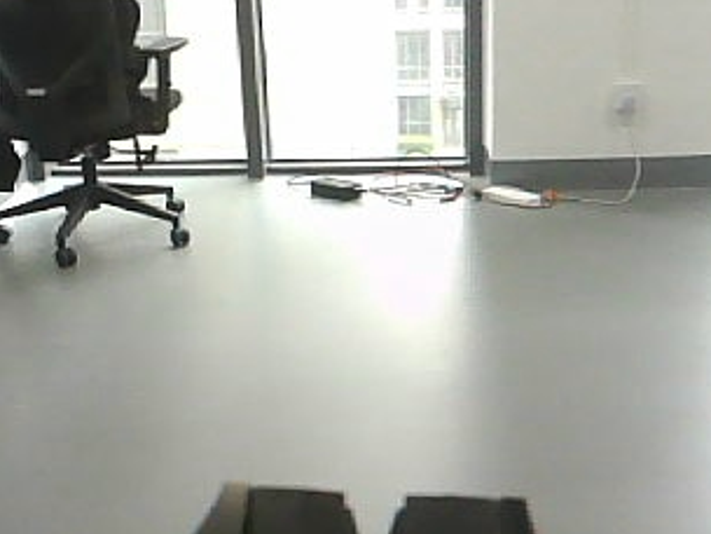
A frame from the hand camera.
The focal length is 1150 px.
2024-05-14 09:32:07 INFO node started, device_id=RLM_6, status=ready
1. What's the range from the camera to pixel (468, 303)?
2.96 m
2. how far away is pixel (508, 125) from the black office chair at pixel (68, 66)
1.48 m
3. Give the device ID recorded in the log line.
RLM_6
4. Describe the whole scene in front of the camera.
A mostly empty room with a smooth grey floor is lit by bright daylight from tall windows with dark frames. A black wheeled chair stands on the left, while cables, a black box-shaped item and a white power strip lie on the floor near the windows and the white wall. Two dark gripper fingers show at the bottom edge.
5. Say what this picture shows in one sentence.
The picture shows an indoor space with a grey floor, a black swivel chair by large windows, some cables on the floor, and the tips of a gripper in the foreground.
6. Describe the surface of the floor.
The floor is smooth and plain grey, with a bright glare of reflected light.
